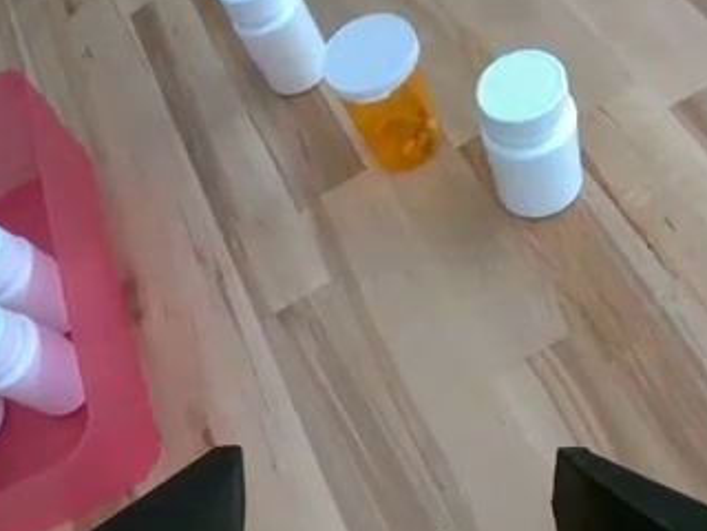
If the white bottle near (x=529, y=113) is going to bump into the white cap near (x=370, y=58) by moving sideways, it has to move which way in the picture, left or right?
left

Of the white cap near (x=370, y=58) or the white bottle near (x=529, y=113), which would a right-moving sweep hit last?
the white bottle

